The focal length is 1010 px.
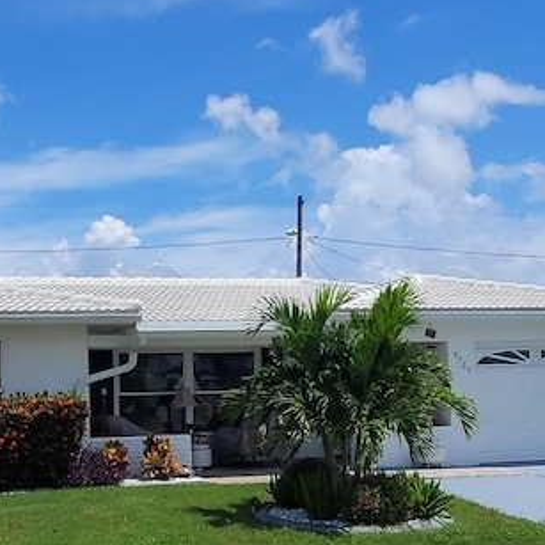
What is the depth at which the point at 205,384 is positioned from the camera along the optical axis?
19410 millimetres

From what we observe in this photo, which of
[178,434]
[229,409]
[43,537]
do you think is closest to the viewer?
[43,537]

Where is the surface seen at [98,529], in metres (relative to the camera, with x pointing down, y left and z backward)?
(2.84, 1.91, -10.93)

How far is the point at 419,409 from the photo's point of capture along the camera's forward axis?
11778mm

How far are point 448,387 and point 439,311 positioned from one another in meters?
5.54

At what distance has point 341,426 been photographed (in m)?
11.6

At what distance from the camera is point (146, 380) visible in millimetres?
19095

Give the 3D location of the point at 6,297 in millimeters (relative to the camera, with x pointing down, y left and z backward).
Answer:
(411, 4353, -16266)

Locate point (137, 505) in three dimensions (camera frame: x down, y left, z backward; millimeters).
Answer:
(3015, 1742, -12889)

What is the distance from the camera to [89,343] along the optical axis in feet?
58.9

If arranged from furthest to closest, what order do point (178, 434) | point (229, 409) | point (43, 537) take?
1. point (178, 434)
2. point (229, 409)
3. point (43, 537)

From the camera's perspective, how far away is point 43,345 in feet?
52.4

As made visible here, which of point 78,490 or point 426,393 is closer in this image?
point 426,393

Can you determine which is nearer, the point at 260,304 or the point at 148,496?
the point at 148,496

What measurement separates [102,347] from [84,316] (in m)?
2.75

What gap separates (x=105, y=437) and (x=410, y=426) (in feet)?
22.7

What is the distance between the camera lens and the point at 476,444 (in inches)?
729

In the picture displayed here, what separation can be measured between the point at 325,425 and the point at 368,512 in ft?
3.53

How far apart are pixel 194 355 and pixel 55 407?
4.83 meters

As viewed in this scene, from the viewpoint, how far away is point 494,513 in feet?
41.0

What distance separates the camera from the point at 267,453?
39.4 feet

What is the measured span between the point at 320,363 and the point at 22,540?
4.02m
